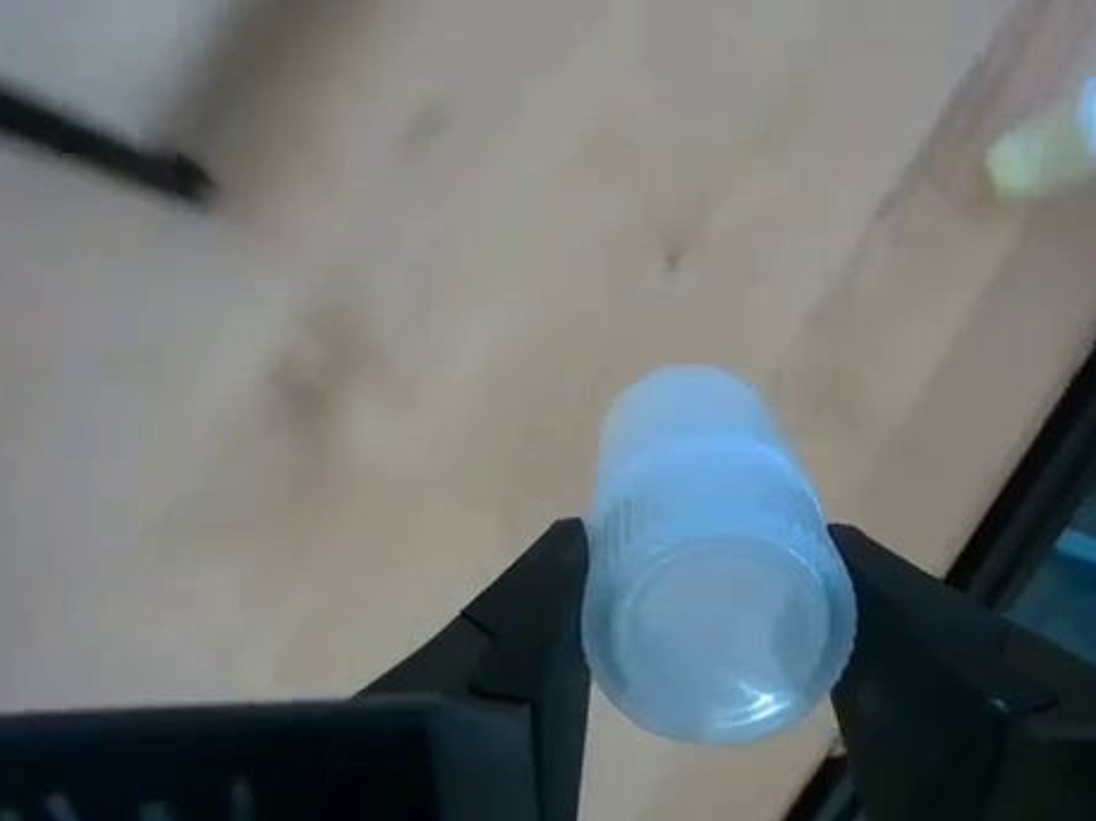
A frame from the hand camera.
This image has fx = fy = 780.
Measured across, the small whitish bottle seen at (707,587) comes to 3 cm.
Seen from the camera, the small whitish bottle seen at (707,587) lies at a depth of 8 cm.
